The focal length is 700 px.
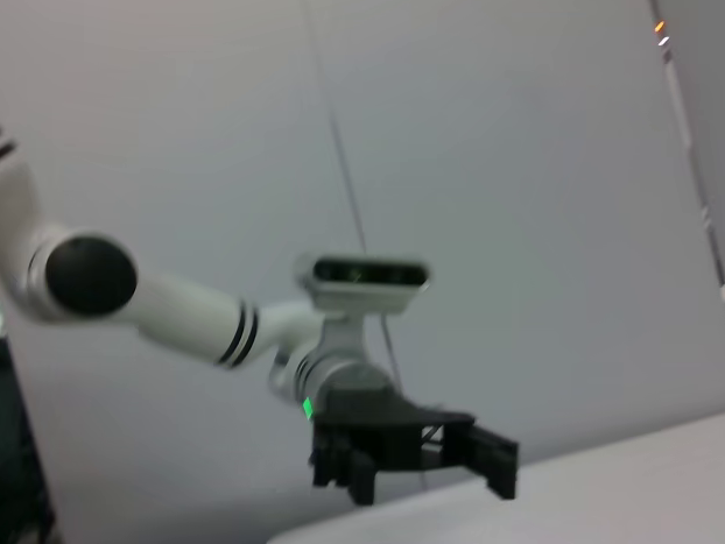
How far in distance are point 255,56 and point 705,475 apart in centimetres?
67.1

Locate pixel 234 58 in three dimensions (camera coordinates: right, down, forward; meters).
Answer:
(-0.150, -0.251, 0.835)

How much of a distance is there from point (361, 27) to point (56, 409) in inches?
22.65

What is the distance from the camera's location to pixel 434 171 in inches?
33.72

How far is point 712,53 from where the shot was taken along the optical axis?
828mm

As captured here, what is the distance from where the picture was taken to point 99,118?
0.828 meters

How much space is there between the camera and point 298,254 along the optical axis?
2.781ft

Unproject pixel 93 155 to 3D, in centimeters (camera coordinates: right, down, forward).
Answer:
(-31.1, -13.5, 82.8)

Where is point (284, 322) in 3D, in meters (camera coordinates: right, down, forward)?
(-0.063, 0.041, 0.572)

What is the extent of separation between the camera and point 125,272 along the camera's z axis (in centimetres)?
49.3

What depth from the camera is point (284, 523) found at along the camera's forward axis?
85.6 centimetres

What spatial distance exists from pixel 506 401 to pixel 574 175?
0.291 meters

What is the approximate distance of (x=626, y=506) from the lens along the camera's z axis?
690mm

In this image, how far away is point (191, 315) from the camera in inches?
21.03

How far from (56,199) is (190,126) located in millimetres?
175

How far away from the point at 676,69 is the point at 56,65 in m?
0.742

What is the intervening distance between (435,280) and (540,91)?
0.263 metres

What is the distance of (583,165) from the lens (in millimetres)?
870
